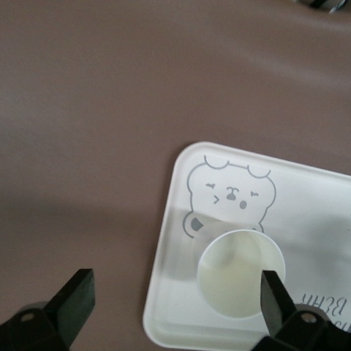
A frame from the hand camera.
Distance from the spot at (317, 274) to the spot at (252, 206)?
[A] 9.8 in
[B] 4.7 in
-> B
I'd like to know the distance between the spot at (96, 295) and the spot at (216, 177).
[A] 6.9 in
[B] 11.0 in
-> A
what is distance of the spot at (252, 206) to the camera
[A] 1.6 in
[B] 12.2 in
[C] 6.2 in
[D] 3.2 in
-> B
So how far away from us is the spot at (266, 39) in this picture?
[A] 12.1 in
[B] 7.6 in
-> A
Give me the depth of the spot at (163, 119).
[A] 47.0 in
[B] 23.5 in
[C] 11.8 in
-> C
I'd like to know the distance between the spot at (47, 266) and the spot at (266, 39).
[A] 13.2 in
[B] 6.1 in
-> A
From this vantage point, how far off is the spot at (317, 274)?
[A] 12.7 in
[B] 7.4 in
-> A
